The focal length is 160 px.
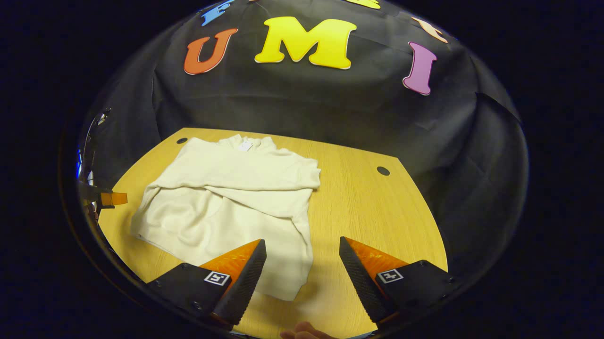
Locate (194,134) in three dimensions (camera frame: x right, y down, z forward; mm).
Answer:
(-531, -216, 579)

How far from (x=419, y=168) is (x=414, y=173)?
0.048 metres

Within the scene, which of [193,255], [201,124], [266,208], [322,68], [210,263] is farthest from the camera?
[201,124]

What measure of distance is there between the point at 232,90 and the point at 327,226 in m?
0.671

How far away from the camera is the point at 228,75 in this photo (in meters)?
0.453

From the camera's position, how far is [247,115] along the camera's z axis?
0.592 m

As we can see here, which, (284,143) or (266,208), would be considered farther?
(284,143)

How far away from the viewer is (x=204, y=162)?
370 mm

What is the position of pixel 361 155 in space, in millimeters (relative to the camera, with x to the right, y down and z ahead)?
(255, -93, 623)

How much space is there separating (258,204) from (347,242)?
21.8 cm

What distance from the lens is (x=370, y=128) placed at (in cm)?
58.4

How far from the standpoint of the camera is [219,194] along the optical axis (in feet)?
0.957

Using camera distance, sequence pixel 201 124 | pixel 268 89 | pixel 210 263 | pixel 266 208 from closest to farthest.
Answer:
pixel 210 263 → pixel 266 208 → pixel 268 89 → pixel 201 124

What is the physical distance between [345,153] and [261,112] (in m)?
0.410

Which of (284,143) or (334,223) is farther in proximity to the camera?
(284,143)

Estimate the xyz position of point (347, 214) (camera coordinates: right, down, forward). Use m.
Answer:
(0.104, 0.111, 0.338)

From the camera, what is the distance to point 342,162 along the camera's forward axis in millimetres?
547

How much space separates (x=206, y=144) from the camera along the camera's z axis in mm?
432

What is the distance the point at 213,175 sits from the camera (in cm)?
33.3

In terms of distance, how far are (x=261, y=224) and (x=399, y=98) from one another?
0.681 meters

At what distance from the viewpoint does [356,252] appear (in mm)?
109

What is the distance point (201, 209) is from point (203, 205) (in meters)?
0.012

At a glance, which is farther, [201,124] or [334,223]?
[201,124]
